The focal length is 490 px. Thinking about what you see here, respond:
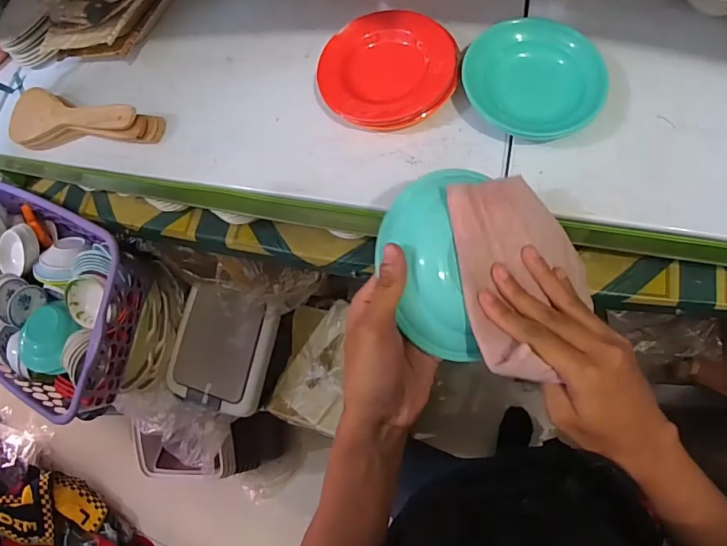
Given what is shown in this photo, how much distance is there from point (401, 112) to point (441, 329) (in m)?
0.226

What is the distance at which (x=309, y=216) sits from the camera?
49.6 centimetres

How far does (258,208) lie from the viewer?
0.522 meters

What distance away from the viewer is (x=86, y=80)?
630 millimetres

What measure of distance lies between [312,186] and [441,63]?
7.01 inches

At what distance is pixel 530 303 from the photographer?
12.30 inches

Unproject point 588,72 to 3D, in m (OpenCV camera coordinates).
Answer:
(0.216, -0.192, 0.409)

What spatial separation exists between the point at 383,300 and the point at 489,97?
24.9cm

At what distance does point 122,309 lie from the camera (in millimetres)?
710

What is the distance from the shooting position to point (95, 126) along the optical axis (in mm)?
528

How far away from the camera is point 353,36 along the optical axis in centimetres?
47.2

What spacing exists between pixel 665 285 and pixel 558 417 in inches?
12.00

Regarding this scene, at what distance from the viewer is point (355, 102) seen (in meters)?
0.463

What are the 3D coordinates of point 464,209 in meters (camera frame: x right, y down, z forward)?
(0.067, -0.042, 0.318)

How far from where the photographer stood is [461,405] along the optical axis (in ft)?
4.414

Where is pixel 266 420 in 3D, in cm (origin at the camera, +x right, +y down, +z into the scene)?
(-24.9, 37.1, 118.0)

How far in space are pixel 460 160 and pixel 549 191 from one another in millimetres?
91
